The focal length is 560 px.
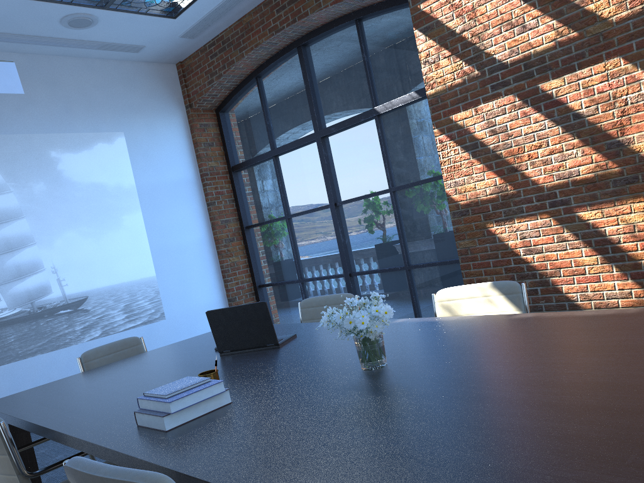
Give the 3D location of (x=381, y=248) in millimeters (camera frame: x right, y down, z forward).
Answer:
(653, -165, 6123)

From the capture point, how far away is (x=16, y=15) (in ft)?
17.3

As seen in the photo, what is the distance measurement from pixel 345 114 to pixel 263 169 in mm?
1596

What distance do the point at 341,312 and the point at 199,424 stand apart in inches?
26.9

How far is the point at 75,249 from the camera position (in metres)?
6.27

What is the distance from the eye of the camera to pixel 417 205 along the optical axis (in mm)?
5679

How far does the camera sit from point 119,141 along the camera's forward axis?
266 inches

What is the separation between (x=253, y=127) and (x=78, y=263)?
275 centimetres

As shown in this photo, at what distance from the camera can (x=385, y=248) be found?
6079 mm

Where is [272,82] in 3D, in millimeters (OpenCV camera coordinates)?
(-617, -2233, 6874)

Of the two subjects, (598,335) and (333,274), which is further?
(333,274)

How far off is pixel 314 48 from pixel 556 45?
3005 mm

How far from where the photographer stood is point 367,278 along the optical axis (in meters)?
6.35

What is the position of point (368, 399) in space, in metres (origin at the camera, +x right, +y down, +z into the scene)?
(0.15, 0.46, 1.87)

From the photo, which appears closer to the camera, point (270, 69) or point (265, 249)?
point (270, 69)

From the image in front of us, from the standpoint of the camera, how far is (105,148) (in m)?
6.64

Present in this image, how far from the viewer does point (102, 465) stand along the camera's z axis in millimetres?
1414

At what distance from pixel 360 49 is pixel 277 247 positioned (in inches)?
108

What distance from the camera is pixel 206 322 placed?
7.33 m

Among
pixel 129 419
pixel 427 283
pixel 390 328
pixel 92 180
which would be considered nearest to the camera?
pixel 129 419

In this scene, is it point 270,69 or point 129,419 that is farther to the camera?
point 270,69

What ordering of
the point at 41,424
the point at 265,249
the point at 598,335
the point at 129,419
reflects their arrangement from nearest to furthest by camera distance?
the point at 598,335 → the point at 129,419 → the point at 41,424 → the point at 265,249

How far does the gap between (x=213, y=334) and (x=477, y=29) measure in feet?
10.3
